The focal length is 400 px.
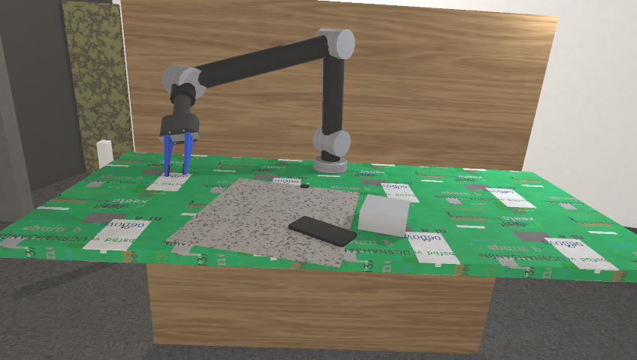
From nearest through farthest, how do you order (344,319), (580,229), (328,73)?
(580,229), (328,73), (344,319)

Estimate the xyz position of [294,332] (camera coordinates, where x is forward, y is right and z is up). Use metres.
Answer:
(1.763, -0.108, -0.674)

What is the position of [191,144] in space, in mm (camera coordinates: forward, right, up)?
(973, -310, 87)

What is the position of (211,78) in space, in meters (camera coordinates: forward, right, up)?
(1.087, -0.291, 0.277)

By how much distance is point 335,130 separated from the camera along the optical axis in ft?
4.107

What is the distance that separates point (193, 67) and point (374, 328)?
1.321 m

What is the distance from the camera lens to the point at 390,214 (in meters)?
0.891

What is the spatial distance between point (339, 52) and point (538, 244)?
71.2cm

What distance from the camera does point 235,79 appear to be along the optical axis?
1116 mm

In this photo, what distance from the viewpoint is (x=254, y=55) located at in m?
1.108

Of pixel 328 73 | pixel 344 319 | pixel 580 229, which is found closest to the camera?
pixel 580 229

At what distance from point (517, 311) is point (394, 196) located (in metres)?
1.474

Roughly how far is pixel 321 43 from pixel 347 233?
577mm

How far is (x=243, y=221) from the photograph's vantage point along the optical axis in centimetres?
91.9

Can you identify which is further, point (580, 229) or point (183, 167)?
point (580, 229)

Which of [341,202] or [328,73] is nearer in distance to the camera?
[341,202]

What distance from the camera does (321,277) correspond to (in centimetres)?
167.0

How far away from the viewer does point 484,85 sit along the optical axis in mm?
1418

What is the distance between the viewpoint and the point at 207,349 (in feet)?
5.751

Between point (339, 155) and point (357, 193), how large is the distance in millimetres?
192

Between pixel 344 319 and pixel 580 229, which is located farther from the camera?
pixel 344 319

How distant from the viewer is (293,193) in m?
1.104

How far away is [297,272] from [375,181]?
625 mm
